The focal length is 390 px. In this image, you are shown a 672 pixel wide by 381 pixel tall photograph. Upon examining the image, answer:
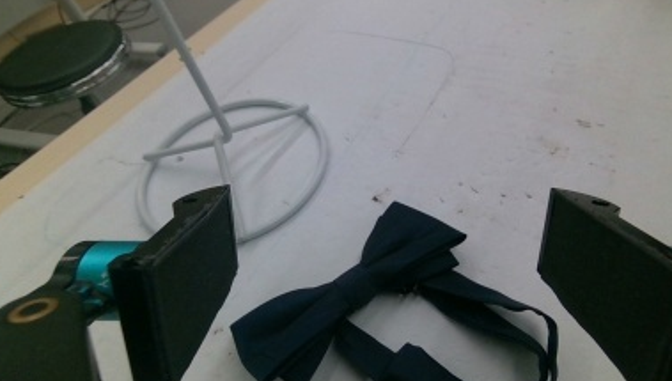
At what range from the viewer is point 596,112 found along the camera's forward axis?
249 mm

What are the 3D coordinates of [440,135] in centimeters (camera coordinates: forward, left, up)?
(26.1, -7.2, 3.8)

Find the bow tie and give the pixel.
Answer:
(364, 293)

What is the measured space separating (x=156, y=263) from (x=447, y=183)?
0.196 m

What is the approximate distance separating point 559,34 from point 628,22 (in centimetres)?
5.6

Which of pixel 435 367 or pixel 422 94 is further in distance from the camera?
pixel 422 94

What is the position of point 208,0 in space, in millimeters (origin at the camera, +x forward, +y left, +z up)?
(2040, 673, 1003)

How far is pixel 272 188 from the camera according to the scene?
0.258 metres

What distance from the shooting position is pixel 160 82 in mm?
382

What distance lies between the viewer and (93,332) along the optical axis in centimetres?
21.4

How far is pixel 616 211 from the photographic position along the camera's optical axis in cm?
8.4

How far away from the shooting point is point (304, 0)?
422mm

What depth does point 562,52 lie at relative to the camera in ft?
0.965

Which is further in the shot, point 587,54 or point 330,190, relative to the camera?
point 587,54

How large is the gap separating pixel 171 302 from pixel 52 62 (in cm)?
111.7

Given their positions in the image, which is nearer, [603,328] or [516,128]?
[603,328]

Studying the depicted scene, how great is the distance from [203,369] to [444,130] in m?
0.204

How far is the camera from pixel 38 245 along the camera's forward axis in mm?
262
